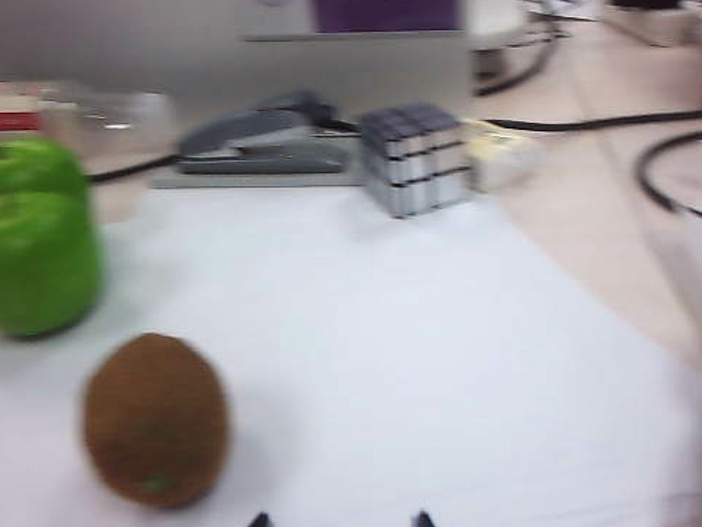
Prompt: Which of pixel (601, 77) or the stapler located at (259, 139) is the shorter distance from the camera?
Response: The stapler located at (259, 139) is nearer the lens.

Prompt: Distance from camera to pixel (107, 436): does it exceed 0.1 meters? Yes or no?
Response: Yes.

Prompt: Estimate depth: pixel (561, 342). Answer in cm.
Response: Approximately 32.7 centimeters.

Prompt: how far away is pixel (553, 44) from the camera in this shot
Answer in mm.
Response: The depth is 728 millimeters.

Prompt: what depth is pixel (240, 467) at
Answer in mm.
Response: 284 millimeters, roughly.

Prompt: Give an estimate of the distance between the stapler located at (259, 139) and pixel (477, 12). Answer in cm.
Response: It's about 31.3 centimeters.

